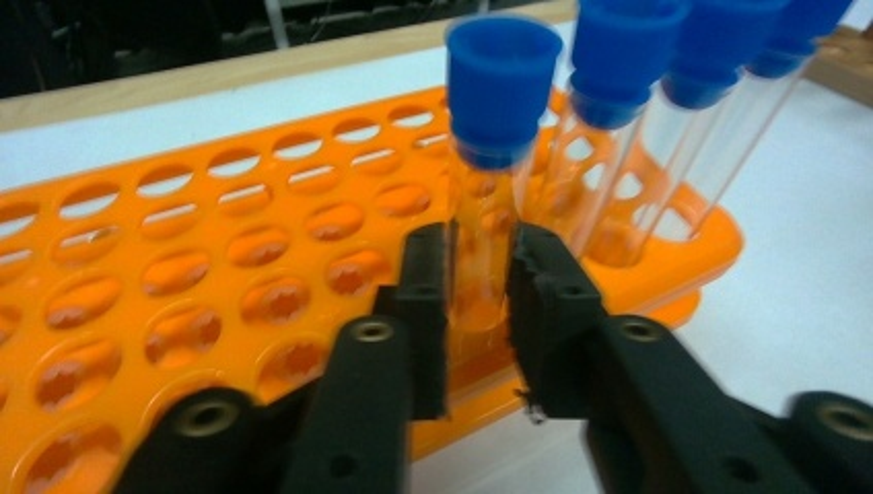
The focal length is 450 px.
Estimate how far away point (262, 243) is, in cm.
13.0
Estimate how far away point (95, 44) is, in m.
1.448
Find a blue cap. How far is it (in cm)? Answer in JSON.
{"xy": [629, 27], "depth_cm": 6.4}
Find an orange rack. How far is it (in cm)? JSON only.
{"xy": [194, 258], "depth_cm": 12.6}
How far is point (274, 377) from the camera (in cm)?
10.3
